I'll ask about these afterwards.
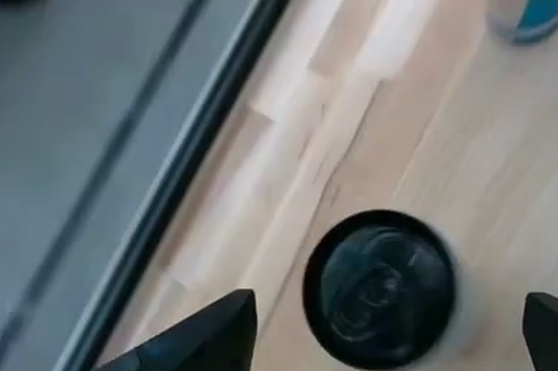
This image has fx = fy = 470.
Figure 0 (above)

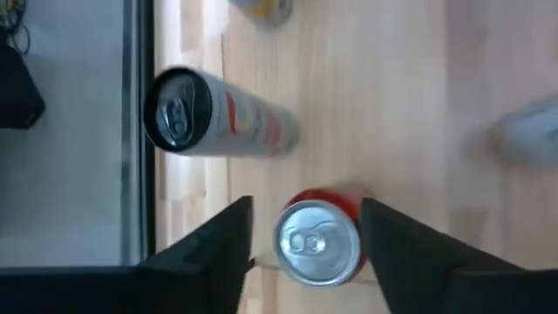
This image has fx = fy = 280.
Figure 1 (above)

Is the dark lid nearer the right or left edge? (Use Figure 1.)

Left

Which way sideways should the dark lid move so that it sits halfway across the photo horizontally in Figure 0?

Left

